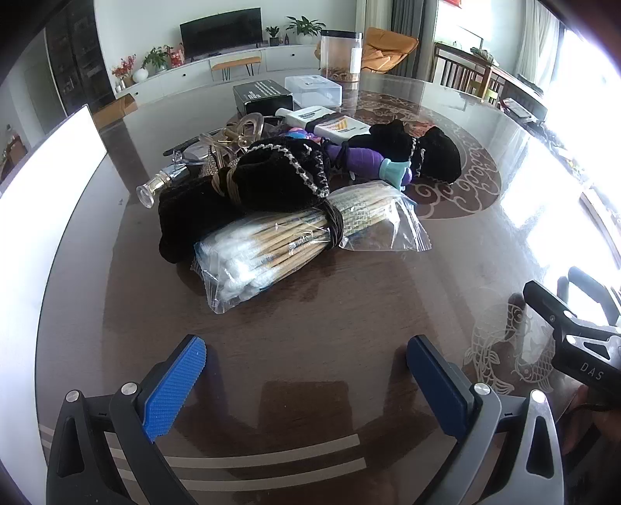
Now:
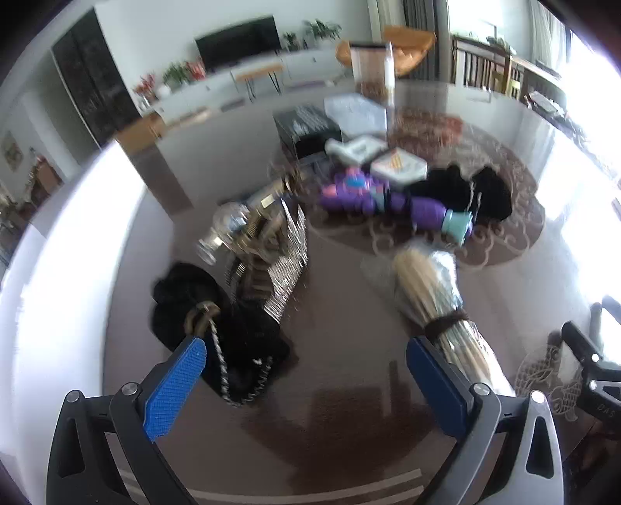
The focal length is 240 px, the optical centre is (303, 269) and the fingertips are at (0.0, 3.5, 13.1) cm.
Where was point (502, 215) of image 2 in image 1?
[450, 179]
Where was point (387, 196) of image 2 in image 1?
[323, 146]
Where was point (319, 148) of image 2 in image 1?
[269, 113]
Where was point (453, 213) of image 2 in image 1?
[391, 162]
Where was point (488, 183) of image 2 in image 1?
[433, 141]
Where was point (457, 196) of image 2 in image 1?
[397, 149]
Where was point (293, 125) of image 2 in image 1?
[248, 93]
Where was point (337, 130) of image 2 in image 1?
[287, 95]
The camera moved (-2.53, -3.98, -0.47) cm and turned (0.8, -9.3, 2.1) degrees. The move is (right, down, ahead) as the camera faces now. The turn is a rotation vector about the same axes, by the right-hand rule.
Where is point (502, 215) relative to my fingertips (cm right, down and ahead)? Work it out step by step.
Same point in image 1: (450, 179)
Lens distortion: too large to triangulate
Depth ≈ 16.6 cm
Right of the camera ≈ 18.9 cm
Down from the camera ≈ -5.1 cm
From the fingertips = (right, down, depth) − fingertips = (18.9, -5.1, 16.6) − (0.0, 3.5, 13.1) = (18.9, -8.6, 3.5) cm
If I closed now, would that point be between the fingertips? no
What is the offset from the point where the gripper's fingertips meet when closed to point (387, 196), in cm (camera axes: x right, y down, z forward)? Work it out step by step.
Same point in image 1: (323, 146)
Lens distortion: too large to triangulate
Depth ≈ 18.6 cm
Right of the camera ≈ 7.0 cm
Down from the camera ≈ -6.1 cm
From the fingertips = (right, down, depth) − fingertips = (7.0, -6.1, 18.6) − (0.0, 3.5, 13.1) = (7.0, -9.6, 5.5) cm
If I closed now, would that point be between the fingertips? no
